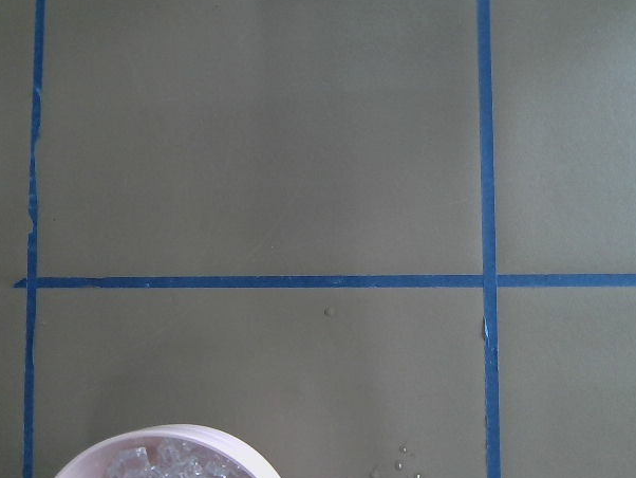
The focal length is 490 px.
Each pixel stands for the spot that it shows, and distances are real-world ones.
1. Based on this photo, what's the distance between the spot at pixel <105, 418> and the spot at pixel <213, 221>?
19.9 cm
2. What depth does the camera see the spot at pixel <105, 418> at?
43.1 cm
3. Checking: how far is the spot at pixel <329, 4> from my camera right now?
41.8 cm
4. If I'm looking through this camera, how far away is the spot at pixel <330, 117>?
41.4 cm
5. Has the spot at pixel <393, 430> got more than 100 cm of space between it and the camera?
No
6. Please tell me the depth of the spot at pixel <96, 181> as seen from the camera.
44.2 cm
